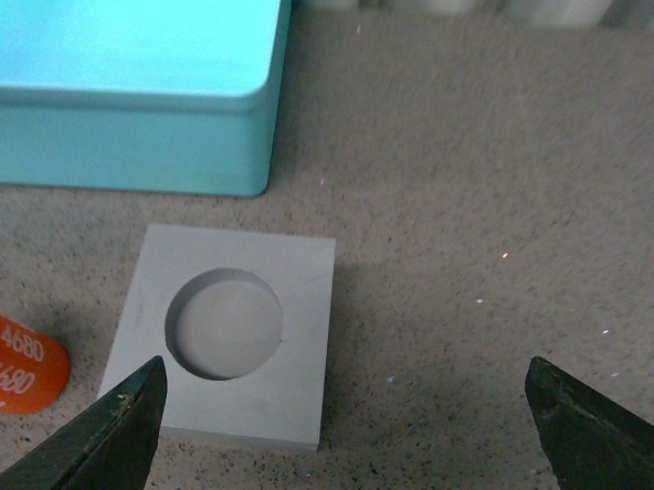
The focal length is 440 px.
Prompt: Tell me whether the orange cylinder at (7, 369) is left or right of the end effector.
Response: Measured against the claw, the orange cylinder at (7, 369) lies left.

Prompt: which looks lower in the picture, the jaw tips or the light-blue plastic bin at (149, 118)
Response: In the picture, the jaw tips appear lower than the light-blue plastic bin at (149, 118).

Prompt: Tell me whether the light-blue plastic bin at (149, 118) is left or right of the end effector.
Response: Measured against the claw, the light-blue plastic bin at (149, 118) lies left.

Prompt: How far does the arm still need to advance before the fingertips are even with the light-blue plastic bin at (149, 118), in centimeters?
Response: In the pointing direction, the distance still to close between the jaws and the light-blue plastic bin at (149, 118) is 15.8cm.

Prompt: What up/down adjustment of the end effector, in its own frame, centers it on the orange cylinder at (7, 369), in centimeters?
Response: The up/down move of the end effector in its own frame that lines it up with the orange cylinder at (7, 369) is 7.2cm down.

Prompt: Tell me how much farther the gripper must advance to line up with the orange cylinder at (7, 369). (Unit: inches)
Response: The approach depth from the fingertips to the orange cylinder at (7, 369) is about 3.0in.

